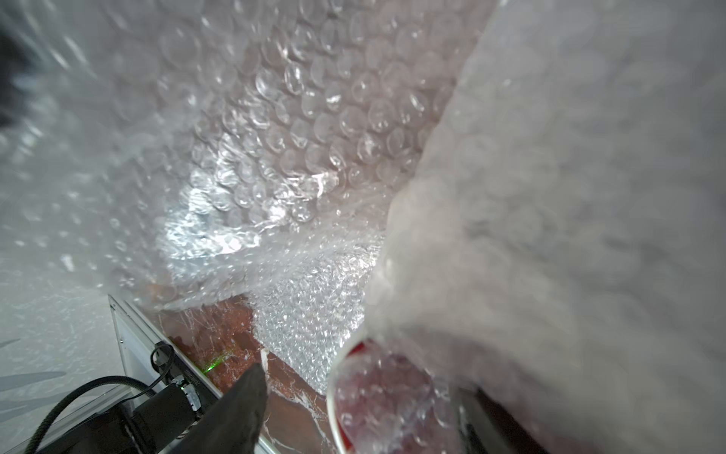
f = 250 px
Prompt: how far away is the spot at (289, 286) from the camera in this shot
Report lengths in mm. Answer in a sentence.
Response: The picture puts the spot at (289, 286) at a depth of 217 millimeters.

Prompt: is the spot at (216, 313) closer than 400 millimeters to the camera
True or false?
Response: True

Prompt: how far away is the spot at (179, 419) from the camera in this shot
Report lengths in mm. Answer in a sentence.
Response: The z-distance from the camera to the spot at (179, 419) is 349 millimeters.

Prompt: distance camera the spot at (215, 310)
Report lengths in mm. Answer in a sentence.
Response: From the viewpoint of this photo, the spot at (215, 310) is 299 millimeters away.

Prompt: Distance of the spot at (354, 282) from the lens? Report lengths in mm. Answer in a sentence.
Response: The distance from the camera to the spot at (354, 282) comes out to 180 millimeters.

